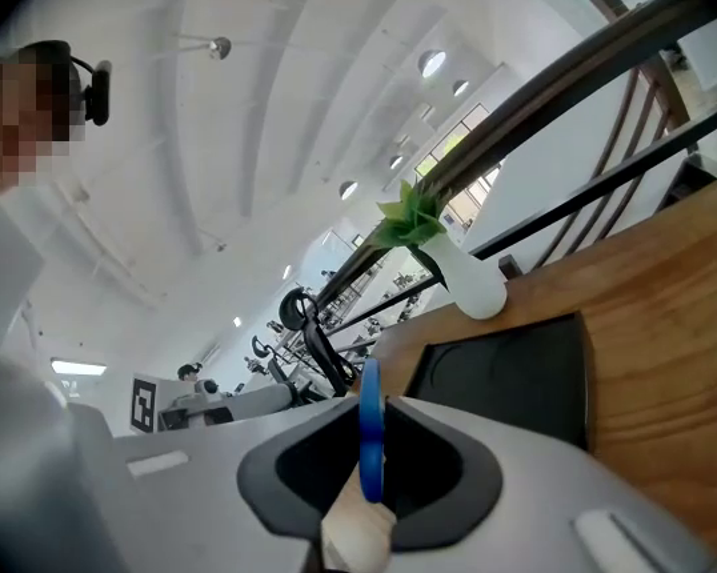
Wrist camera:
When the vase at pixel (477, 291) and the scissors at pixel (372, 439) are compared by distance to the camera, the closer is the scissors.
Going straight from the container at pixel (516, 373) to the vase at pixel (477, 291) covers 190mm.
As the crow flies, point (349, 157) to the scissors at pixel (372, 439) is 6238mm.
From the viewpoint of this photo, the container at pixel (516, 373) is 175mm away.
